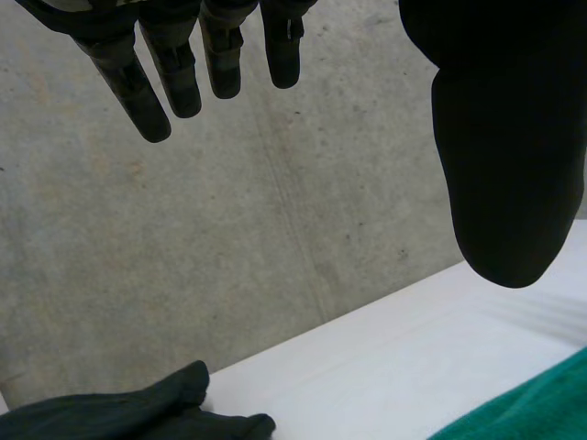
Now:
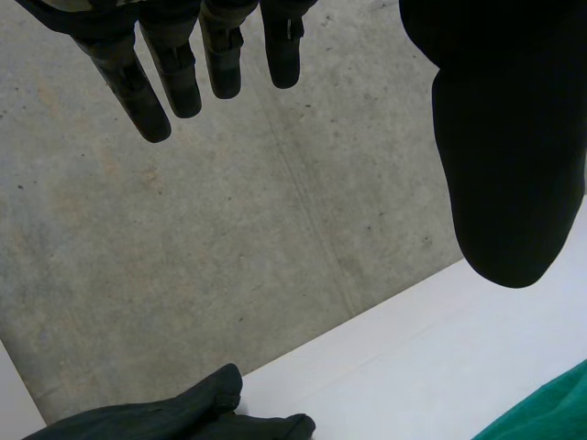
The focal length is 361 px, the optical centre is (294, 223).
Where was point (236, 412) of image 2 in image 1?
[201, 407]
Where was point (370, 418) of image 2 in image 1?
[329, 422]
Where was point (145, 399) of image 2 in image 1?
[112, 390]
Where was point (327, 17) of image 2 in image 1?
[324, 28]
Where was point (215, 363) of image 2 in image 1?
[185, 358]
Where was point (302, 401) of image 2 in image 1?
[266, 401]
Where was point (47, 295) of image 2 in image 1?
[20, 280]
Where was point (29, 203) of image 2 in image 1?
[10, 186]
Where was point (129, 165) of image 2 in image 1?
[115, 156]
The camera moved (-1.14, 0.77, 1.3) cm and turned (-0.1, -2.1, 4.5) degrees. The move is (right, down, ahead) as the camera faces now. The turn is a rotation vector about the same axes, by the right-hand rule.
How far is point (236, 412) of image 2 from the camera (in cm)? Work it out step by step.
Same point in image 1: (201, 407)
Lens distortion: small
Without the rotation = (201, 407) rotated by (0.1, 2.1, -4.5) degrees = (230, 411)
Shift in x = 230 - 236 = -6 px, too small to triangulate
Depth by eye ≈ 56.8 cm
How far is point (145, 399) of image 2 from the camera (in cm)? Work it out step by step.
Same point in image 1: (112, 390)
Lens distortion: small
Without the rotation = (112, 390) rotated by (0.1, 2.1, -4.5) degrees = (142, 399)
Shift in x = 142 - 145 = -3 px, too small to triangulate
Depth by eye ≈ 64.0 cm
